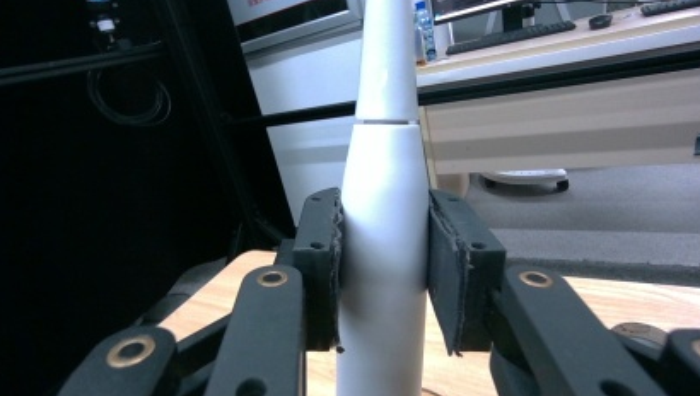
Q1. Between the point at (5, 243) and the point at (292, 28), which is nearer the lens?
A1. The point at (5, 243)

Q2. Between the point at (373, 188) and the point at (23, 316), which is nearer the lens?
A2. The point at (373, 188)

Q3. Between the point at (11, 219) and the point at (263, 232), which is nearer the lens?
A3. The point at (11, 219)

Q4. Next, the distance between the point at (23, 316) and the point at (5, 243).
A4. 21.7 cm

Q5. If I drew a straight line from the point at (292, 28) to the point at (11, 219), how long would it be?
A5. 109.8 cm

